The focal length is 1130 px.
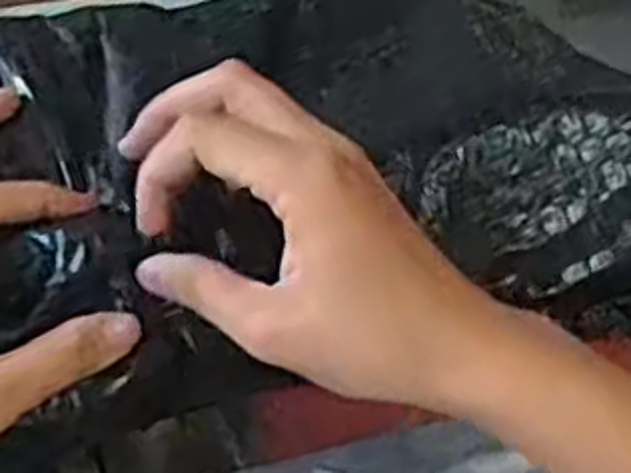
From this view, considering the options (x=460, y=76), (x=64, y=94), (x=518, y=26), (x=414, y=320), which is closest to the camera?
(x=414, y=320)

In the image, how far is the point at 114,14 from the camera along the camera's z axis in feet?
1.445

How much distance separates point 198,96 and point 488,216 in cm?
13.0

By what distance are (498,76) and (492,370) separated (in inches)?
6.56

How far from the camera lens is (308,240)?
1.106 feet

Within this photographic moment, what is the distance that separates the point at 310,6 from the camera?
481 millimetres

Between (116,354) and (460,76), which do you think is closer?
(116,354)

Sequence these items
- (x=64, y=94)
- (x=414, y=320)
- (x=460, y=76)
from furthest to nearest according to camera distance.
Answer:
(x=460, y=76), (x=64, y=94), (x=414, y=320)

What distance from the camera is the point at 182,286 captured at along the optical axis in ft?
1.189

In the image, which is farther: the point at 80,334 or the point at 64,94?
the point at 64,94

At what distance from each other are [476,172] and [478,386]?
118mm

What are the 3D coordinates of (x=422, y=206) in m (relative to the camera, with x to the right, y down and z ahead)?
(0.040, -0.011, 0.420)

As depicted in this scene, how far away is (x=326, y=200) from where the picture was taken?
334 mm

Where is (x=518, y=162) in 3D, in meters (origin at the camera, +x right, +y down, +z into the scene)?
(0.080, -0.029, 0.440)

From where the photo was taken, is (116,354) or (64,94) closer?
(116,354)

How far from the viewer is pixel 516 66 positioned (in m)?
0.470

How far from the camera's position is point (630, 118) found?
45.5 cm

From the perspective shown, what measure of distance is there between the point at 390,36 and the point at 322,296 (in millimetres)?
175

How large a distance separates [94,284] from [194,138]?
0.064 meters

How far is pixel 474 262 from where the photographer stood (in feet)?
1.393

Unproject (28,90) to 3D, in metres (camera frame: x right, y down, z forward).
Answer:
(-0.099, -0.051, 0.405)

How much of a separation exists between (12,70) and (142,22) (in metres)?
0.057

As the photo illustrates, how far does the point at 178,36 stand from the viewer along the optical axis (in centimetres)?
43.8
